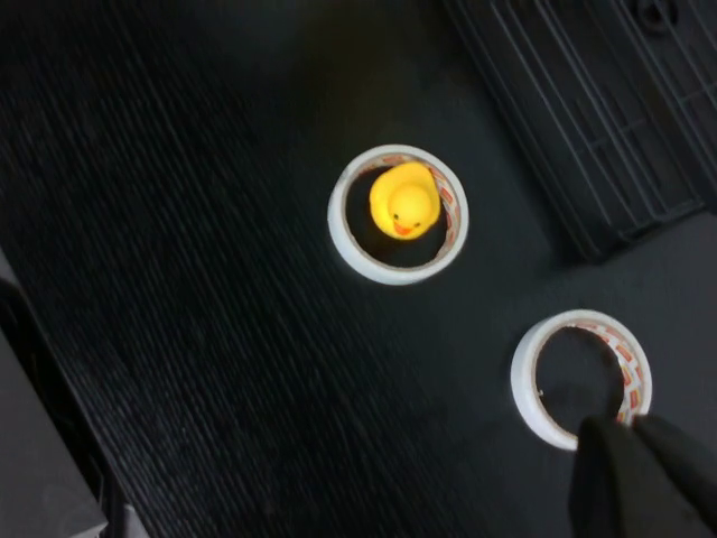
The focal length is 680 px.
Input: I want to know how far the tape roll at pixel (527, 381) is from the camera.
Output: Estimated at 455 mm.
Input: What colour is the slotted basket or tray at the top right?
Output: Black
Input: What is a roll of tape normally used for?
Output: Sticking things together
Input: Which of the spot at (262, 495) and the spot at (530, 177) is the camera farther from?
Output: The spot at (530, 177) is the more distant one.
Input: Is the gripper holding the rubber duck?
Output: No, the gripper is not holding the rubber duck.
Input: How far back from the lens is the spot at (127, 348)?
Output: It's about 417 mm away.
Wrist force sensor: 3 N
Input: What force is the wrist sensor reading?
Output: 3 N
